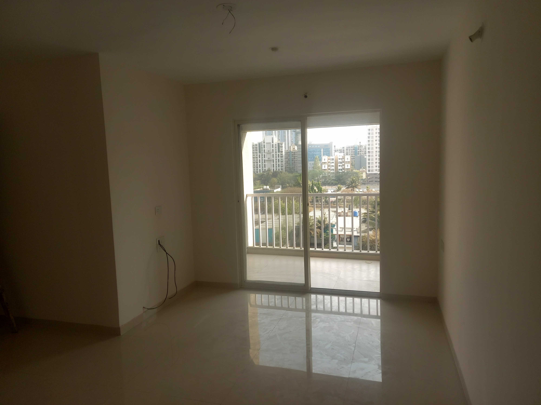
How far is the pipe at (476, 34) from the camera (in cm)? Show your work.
Edges: (469, 40), (483, 27)
True size ~ 10.9 cm
Apparent size = sqrt((483 - 469)**2 + (40 - 27)**2) = 19 px
Focal length ~ 390 px
Depth = focal length * true size / apparent size = 390 * 10.9 / 19 = 223.7 cm
